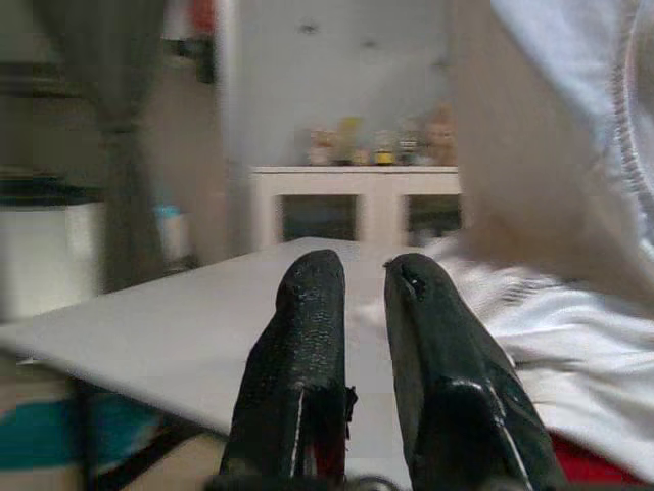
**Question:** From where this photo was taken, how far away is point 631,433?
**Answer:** It's about 213 mm away.

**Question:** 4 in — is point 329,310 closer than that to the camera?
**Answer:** Yep.

